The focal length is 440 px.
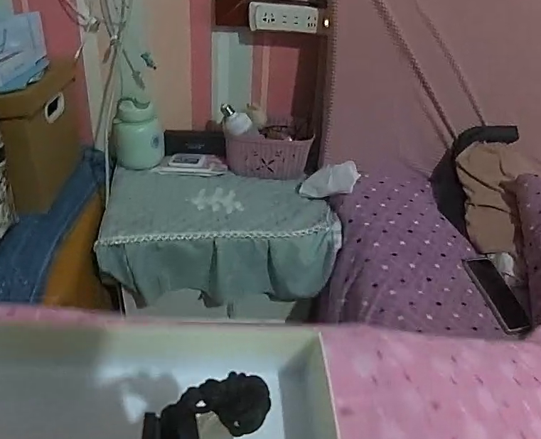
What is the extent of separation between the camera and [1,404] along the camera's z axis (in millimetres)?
179

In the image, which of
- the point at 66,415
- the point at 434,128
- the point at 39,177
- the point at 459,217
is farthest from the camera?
the point at 434,128

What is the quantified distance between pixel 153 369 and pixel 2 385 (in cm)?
8.5

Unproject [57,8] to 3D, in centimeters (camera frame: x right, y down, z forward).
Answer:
(-43.0, -49.9, 81.9)

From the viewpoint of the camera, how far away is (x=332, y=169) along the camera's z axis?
2.949 feet

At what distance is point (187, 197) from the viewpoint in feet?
2.91

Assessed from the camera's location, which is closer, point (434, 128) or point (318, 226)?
point (318, 226)

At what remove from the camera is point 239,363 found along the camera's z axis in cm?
21.4

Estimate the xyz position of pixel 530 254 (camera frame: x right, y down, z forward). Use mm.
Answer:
(496, 36, 722)

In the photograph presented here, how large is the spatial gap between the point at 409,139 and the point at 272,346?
0.82 m

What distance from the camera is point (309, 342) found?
0.21m

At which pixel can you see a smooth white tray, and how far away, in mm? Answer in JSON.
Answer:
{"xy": [23, 369], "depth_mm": 197}

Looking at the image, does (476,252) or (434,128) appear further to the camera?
(434,128)

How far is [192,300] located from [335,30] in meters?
0.63

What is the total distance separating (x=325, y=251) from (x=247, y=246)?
0.15 meters

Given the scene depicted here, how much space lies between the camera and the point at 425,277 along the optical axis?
71.2 cm

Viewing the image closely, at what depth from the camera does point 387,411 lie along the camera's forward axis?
0.21 metres

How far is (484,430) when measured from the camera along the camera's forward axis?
203 millimetres
